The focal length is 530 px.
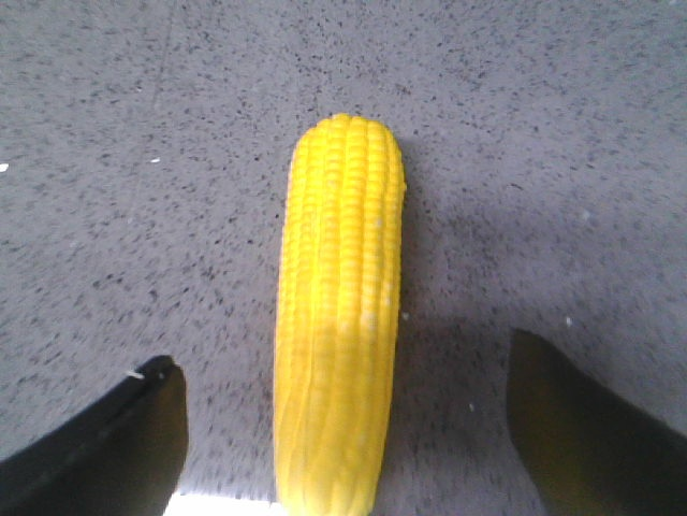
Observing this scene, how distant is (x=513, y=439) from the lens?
0.381 ft

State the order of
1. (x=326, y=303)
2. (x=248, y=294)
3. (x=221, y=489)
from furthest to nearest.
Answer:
(x=248, y=294) > (x=221, y=489) > (x=326, y=303)

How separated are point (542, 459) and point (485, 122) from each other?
0.655 ft

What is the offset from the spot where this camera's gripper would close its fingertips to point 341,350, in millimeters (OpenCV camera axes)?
(-2, 7, 78)

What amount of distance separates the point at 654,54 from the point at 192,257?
25.9cm

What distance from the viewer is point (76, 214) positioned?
0.257 metres

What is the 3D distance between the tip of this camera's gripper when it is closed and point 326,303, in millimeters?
83

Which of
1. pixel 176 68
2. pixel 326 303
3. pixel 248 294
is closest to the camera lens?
pixel 326 303

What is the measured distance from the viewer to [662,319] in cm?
24.0

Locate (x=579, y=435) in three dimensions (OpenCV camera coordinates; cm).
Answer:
(3.9, 3.1, 8.7)

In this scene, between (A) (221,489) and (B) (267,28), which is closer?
(A) (221,489)

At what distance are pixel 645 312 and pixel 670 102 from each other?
0.111 meters

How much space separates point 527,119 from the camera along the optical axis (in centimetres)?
26.9

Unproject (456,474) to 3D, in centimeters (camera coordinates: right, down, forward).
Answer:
(4.9, 9.6, 22.3)

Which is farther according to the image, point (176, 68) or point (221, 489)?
point (176, 68)

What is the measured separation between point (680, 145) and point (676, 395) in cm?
12.1

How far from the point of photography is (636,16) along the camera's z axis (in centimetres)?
28.7

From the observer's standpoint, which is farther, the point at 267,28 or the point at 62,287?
the point at 267,28

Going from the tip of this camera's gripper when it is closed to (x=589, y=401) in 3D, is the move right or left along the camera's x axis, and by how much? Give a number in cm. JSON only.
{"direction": "right", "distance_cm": 3.8}

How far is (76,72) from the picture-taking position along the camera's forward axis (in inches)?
10.98

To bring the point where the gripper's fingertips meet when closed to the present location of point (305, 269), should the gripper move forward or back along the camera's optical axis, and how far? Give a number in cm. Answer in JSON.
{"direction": "forward", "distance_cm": 8.8}

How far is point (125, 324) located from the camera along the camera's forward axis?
0.793 feet

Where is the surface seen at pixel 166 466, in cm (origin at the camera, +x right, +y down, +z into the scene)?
(-3.4, 4.3, 10.4)

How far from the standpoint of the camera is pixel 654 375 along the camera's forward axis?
0.766ft

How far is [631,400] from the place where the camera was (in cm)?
23.1

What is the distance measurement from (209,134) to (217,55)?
4.7 centimetres

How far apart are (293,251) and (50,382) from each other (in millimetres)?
125
